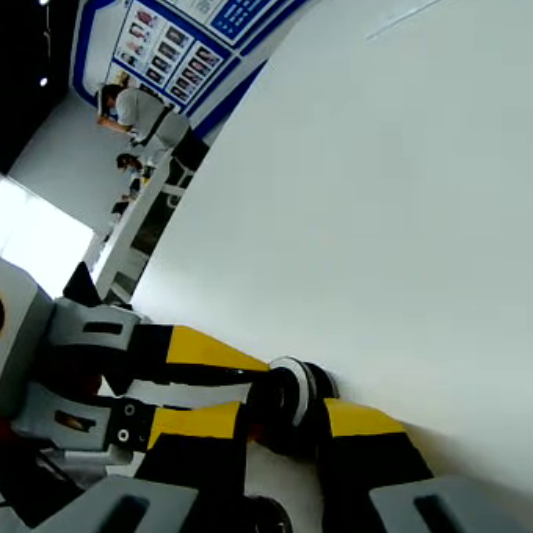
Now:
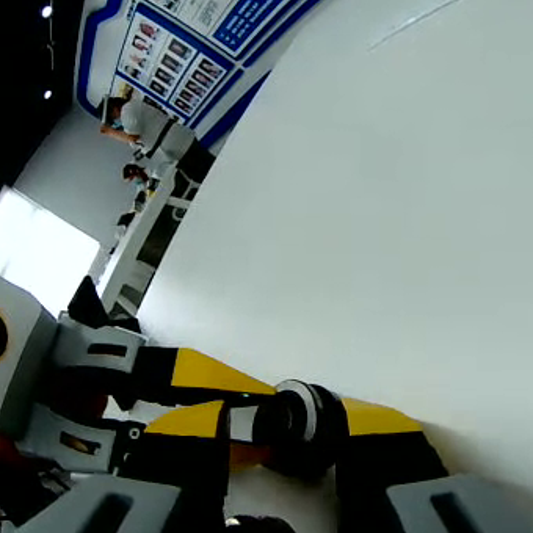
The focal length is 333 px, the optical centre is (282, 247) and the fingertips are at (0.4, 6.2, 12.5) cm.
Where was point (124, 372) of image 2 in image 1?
[120, 349]
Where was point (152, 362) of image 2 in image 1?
[148, 340]
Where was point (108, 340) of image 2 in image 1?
[104, 319]
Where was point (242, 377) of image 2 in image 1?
[236, 353]
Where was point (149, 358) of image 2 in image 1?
[145, 335]
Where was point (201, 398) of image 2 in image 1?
[197, 378]
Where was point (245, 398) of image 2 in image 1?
[239, 375]
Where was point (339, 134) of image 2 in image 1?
[334, 123]
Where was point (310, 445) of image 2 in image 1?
[299, 427]
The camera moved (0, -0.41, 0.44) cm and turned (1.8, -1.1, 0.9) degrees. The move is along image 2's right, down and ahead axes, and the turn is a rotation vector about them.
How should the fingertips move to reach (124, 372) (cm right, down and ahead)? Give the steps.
Match in image 1: (120, 349)
Lens distortion: too large to triangulate
Estimated depth ≈ 13.8 cm
Right of the camera ≈ -7.5 cm
Down from the camera ≈ 6.0 cm
Offset = (right, down, depth) - fingertips = (-7.5, 6.0, 13.8) - (0.4, 6.2, 12.5) = (-7.9, -0.2, 1.3) cm
Between the fingers? no
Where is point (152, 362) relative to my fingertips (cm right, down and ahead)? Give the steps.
Match in image 1: (148, 340)
Lens distortion: too large to triangulate
Estimated depth ≈ 14.0 cm
Right of the camera ≈ -6.0 cm
Down from the camera ≈ 5.4 cm
Offset = (right, down, depth) - fingertips = (-6.0, 5.4, 14.0) - (0.4, 6.2, 12.5) = (-6.4, -0.8, 1.5) cm
Between the fingers? no
